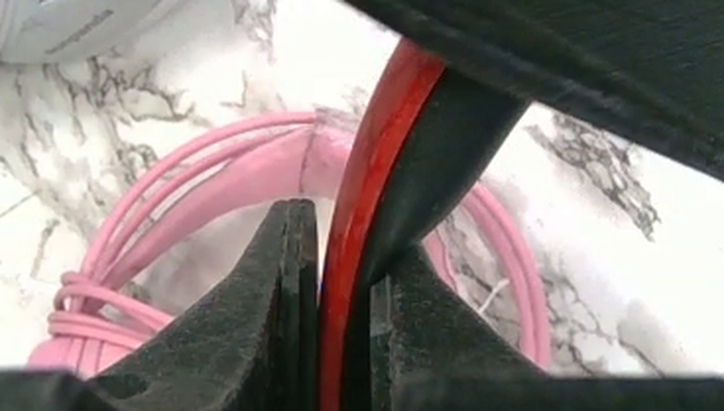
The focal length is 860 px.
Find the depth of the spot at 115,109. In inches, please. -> I'd say 15.3 inches.
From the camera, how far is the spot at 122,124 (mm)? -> Estimated at 387 millimetres.
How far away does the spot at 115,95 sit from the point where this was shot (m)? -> About 0.389 metres from the camera.
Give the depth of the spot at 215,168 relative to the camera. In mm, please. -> I'd say 336 millimetres.
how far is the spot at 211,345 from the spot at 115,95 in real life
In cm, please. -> Close to 32.5 centimetres.
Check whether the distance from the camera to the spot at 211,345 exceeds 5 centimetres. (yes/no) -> yes
